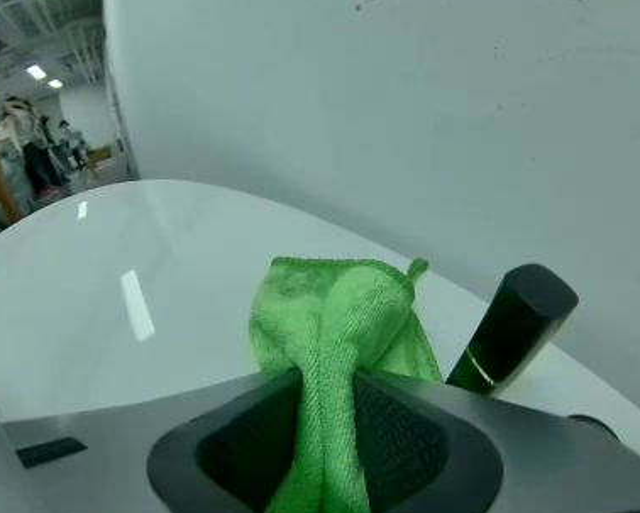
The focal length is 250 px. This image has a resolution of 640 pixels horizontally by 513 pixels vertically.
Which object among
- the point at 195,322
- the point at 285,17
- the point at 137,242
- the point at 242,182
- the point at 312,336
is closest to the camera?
the point at 312,336

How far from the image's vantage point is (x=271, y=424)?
8.2 centimetres

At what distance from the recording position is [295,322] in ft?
0.373

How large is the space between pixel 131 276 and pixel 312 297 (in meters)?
0.184

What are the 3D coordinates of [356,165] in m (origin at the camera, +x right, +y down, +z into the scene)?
(0.029, -0.073, 0.195)

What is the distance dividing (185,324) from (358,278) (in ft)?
0.397

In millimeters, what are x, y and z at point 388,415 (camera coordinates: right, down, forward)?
(24, 56, 80)

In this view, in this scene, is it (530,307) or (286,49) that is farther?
(286,49)

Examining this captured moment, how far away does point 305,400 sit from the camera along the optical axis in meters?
0.100

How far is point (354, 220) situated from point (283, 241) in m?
0.066

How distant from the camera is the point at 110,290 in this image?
0.188 meters

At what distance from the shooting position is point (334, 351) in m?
0.104

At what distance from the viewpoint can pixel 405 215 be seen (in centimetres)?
18.1

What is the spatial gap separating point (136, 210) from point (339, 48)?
1.061 ft

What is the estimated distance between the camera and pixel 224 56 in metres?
0.262

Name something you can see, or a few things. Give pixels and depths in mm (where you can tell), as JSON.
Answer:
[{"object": "cloth", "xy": [331, 376], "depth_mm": 101}, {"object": "black cylindrical bottle", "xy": [510, 322]}]

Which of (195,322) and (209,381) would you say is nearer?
(209,381)

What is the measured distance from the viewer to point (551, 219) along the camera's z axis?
0.110 m
